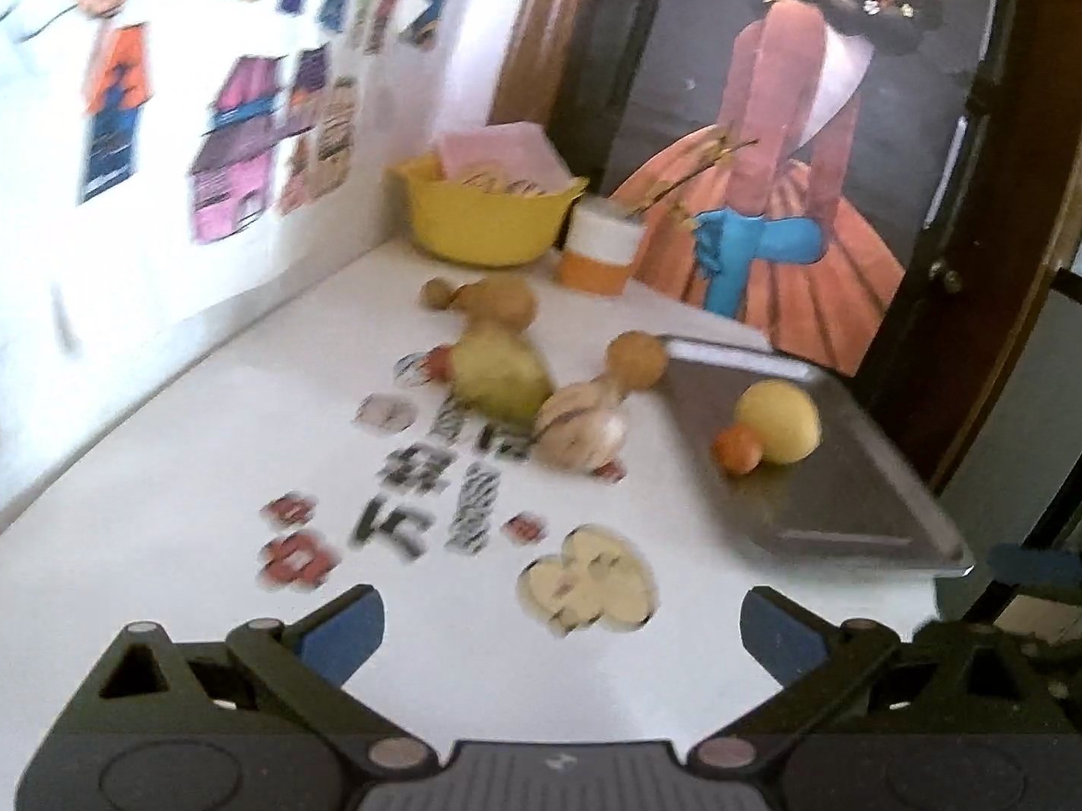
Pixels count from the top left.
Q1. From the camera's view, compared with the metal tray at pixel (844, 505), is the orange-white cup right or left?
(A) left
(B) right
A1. (A) left

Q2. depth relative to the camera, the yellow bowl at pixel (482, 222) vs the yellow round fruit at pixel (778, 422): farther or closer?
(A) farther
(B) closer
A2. (A) farther

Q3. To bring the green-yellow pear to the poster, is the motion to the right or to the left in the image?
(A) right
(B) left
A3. (A) right

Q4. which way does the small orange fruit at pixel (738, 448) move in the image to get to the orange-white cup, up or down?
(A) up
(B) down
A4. (A) up

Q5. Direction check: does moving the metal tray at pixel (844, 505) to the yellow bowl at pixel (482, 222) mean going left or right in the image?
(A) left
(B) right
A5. (A) left

